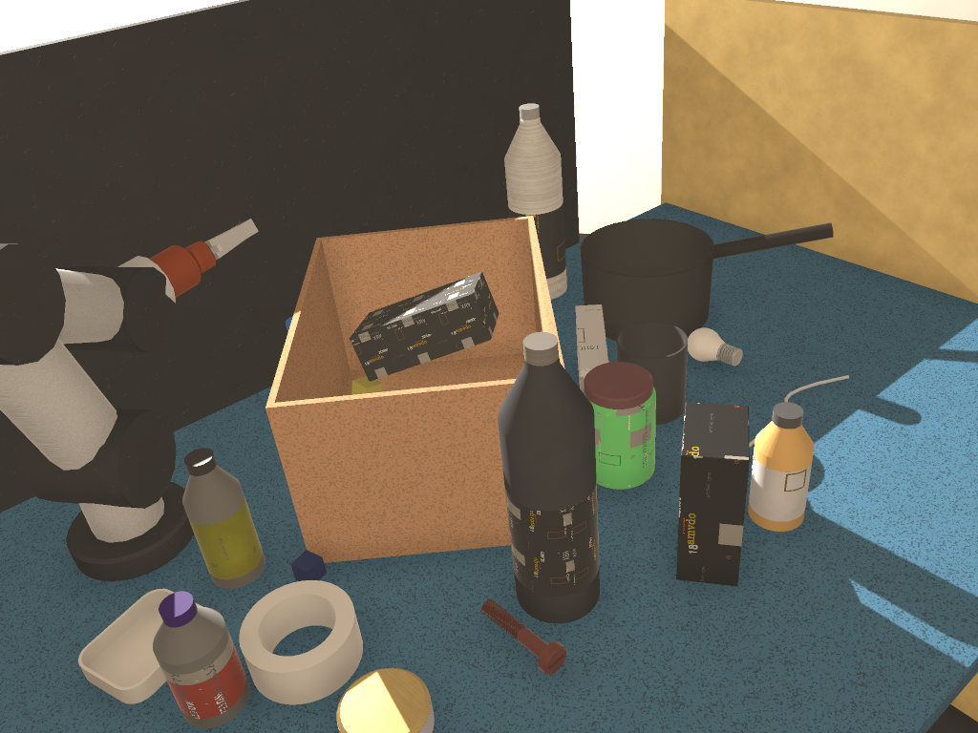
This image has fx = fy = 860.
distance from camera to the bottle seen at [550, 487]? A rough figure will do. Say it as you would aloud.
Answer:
Seven hundred seventy-four millimetres.
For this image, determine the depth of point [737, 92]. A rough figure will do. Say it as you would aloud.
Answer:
One thousand four hundred eighty millimetres.
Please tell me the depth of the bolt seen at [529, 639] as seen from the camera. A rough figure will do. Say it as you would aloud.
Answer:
Eight hundred thirty-four millimetres.
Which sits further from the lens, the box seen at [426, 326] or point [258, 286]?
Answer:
Point [258, 286].
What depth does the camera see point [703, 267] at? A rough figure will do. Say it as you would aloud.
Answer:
One thousand two hundred fifty-two millimetres.
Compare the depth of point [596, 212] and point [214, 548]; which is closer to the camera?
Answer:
Point [214, 548].
